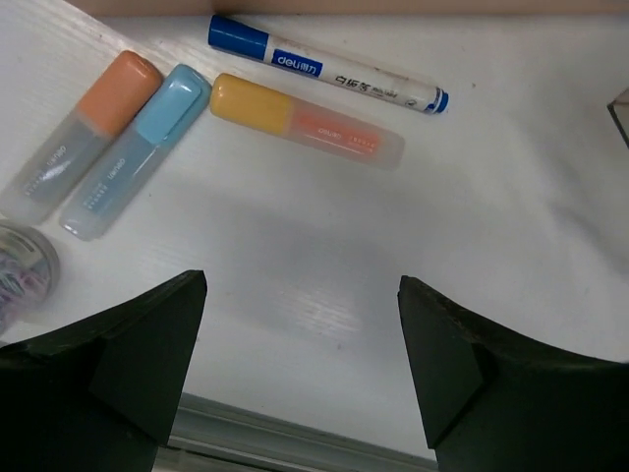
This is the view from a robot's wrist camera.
If your gaze crosses the photo side to side and lands on the yellow-capped highlighter at (x=305, y=120) later than the blue-capped highlighter at (x=138, y=147), which edge is it heading toward, right or left? Answer in JSON.
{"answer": "right"}
A tight bounding box around the yellow-capped highlighter at (x=305, y=120) must grow to also include the orange-capped highlighter at (x=84, y=133). Which side edge has to be pushed outward, the left or right one? Answer in JSON.
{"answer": "left"}
With pixel x increasing to the right, is the image centre's x minus the blue-capped highlighter at (x=138, y=147)'s x-coordinate negative or positive? Answer in JSON.
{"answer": "positive"}
Would lifting the orange-capped highlighter at (x=84, y=133) straight up in the picture leave it on the right side of the image? Answer in JSON.
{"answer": "no"}
